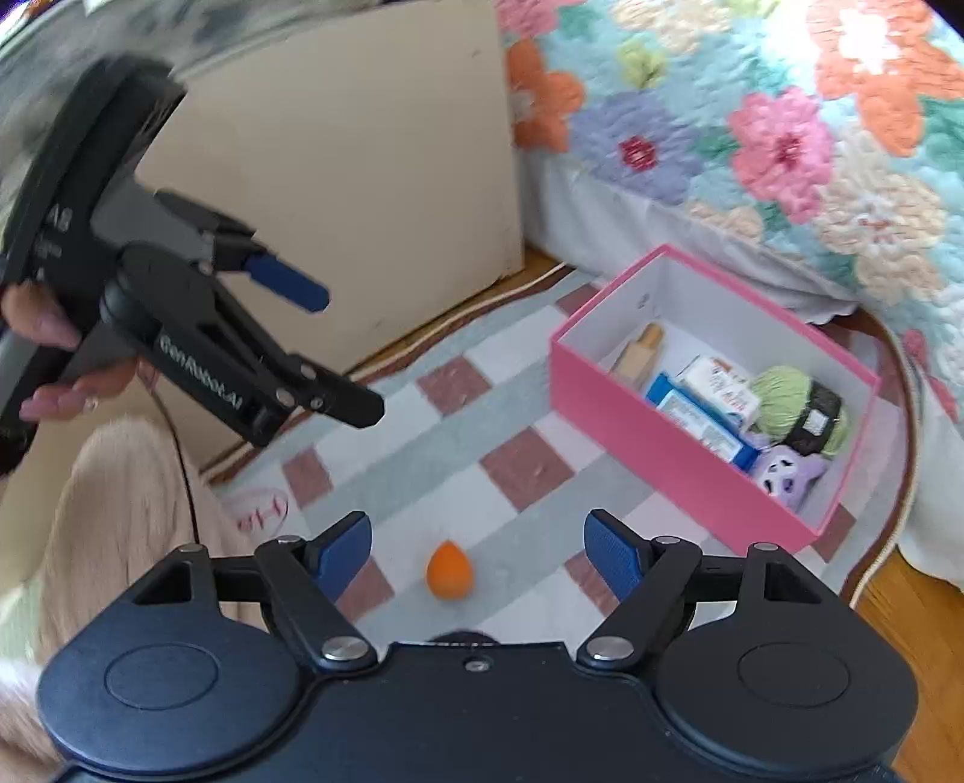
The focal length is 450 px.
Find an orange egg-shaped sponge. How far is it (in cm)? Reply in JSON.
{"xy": [449, 570], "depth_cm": 35.4}
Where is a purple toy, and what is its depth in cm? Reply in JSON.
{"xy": [783, 473], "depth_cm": 34.6}
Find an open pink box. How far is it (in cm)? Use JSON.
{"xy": [663, 457], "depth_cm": 35.9}
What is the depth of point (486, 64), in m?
0.35
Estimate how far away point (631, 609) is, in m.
0.07
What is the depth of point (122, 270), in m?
0.10
